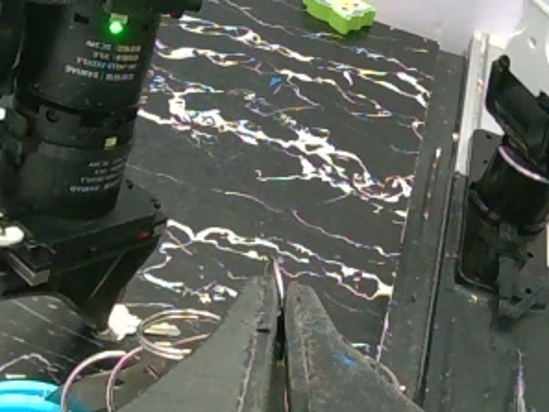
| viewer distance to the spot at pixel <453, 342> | 49.6 centimeters |
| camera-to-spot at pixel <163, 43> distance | 67.5 centimeters |
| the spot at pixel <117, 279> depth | 39.6 centimeters |
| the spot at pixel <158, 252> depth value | 49.6 centimeters |
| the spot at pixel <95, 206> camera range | 33.3 centimeters |
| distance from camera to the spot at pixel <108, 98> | 29.6 centimeters |
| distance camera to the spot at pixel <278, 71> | 68.2 centimeters |
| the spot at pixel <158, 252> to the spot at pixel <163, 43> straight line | 25.7 centimeters |
